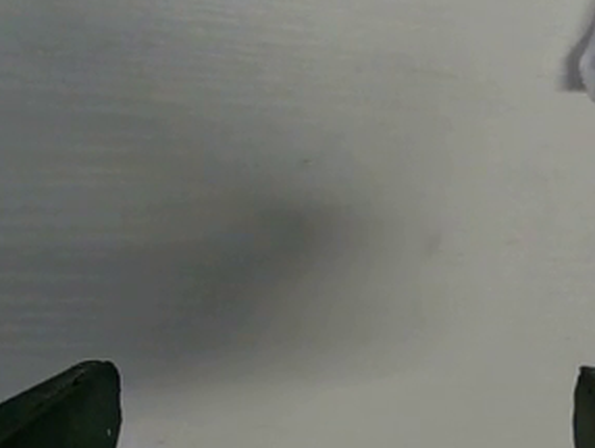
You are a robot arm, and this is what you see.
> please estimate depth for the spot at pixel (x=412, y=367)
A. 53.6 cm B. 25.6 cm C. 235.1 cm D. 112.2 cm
B
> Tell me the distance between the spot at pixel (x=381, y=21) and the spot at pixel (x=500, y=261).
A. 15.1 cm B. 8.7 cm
B
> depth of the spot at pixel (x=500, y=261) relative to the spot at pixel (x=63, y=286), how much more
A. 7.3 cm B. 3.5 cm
B
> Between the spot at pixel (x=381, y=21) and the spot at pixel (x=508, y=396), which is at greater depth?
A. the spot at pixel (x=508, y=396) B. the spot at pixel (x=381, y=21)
A
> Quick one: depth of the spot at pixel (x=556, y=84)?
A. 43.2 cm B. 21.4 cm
B
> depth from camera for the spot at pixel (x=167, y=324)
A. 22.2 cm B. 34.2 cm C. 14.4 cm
A
